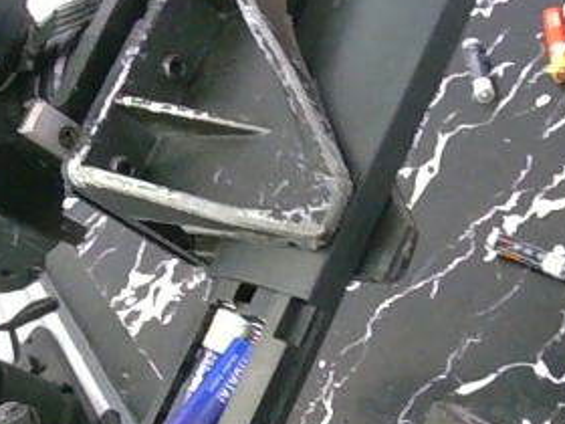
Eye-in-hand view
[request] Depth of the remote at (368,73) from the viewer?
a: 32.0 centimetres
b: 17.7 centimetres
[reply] b: 17.7 centimetres
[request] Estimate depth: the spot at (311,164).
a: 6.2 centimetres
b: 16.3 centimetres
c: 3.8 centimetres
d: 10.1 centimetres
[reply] b: 16.3 centimetres
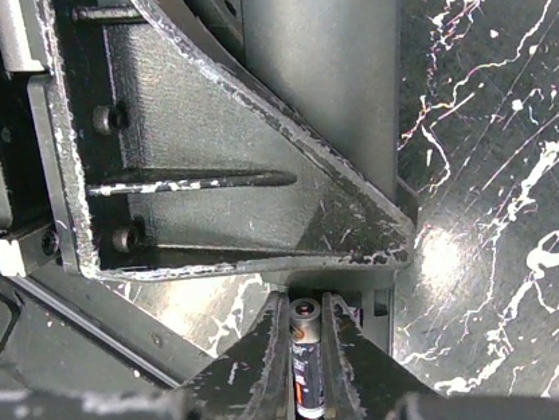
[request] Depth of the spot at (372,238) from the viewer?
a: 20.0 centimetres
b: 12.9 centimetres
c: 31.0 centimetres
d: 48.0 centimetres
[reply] b: 12.9 centimetres
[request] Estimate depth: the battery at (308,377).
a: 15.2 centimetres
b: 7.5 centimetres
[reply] a: 15.2 centimetres
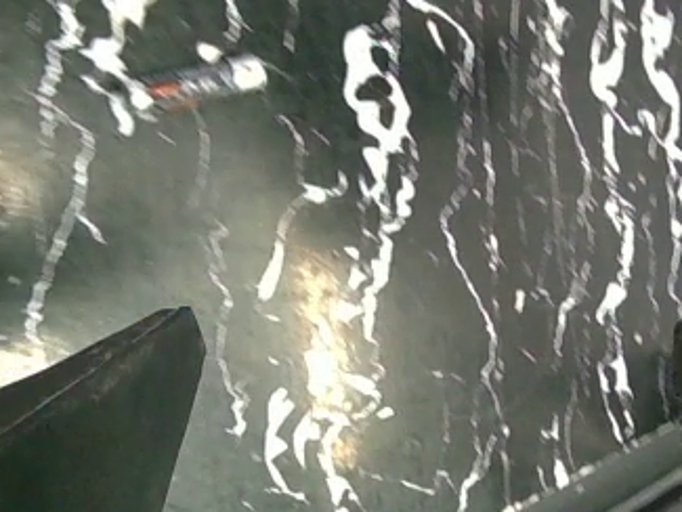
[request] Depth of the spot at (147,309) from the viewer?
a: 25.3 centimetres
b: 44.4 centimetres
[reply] a: 25.3 centimetres
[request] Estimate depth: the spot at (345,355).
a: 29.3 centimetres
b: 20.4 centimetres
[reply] a: 29.3 centimetres
